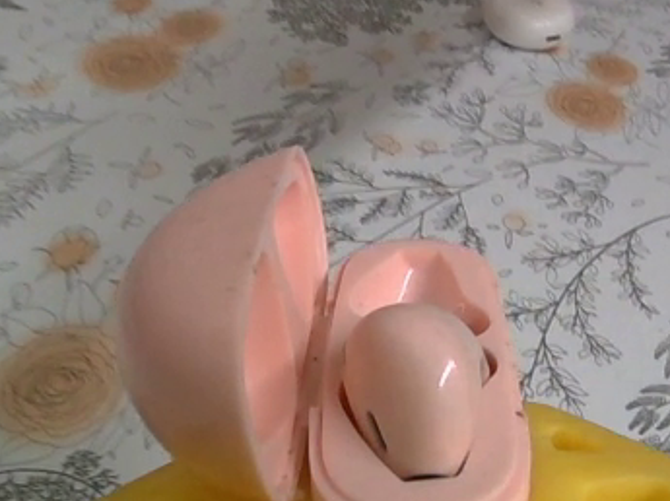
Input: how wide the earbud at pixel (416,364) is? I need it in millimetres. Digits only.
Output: 12
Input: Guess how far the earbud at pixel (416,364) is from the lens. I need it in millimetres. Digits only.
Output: 65
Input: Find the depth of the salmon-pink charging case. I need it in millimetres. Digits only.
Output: 62
